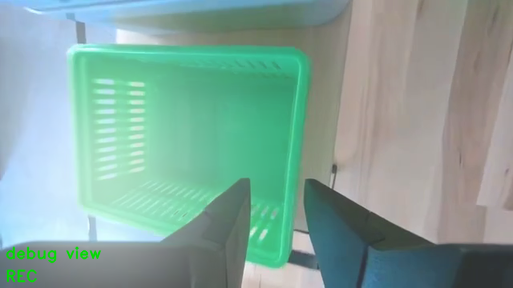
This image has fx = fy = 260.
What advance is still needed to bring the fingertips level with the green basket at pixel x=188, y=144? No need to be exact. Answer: 11 cm
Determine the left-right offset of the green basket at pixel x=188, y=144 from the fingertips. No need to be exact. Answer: 7 cm left
